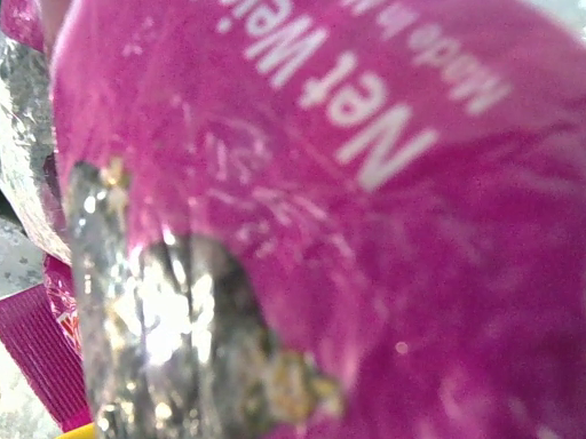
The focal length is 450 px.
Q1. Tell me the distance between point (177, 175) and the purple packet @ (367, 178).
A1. Approximately 2.6 centimeters

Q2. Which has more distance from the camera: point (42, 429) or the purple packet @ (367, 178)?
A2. Point (42, 429)

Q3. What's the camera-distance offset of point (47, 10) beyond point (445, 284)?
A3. Approximately 2.1 centimeters

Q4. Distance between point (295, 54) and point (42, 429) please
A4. Approximately 58.5 centimeters

